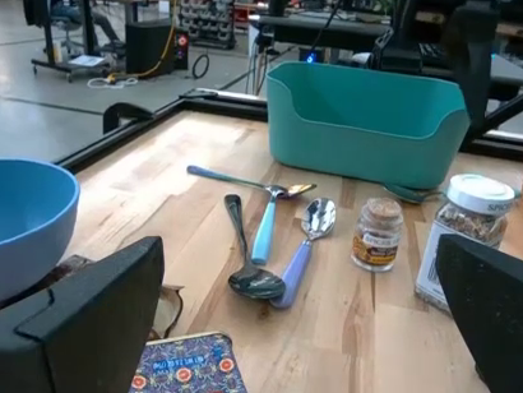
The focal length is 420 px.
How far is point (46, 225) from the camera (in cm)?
25.9
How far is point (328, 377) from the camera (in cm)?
26.6
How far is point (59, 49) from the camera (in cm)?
454.9
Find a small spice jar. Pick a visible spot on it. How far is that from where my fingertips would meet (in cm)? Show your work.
Where the fingertips would meet: pixel (302, 253), depth ≈ 11.0 cm
Small spice jar: pixel (378, 234), depth ≈ 35.7 cm
Forward = object depth − fingertip depth = 35.7 − 11.0 = 24.7 cm
Right of the fingertips ≈ 8.9 cm
Down from the fingertips ≈ 2.7 cm
Distance = √(forward² + right² + down²) = √(24.7² + 8.9² + 2.7²) = 26.4 cm
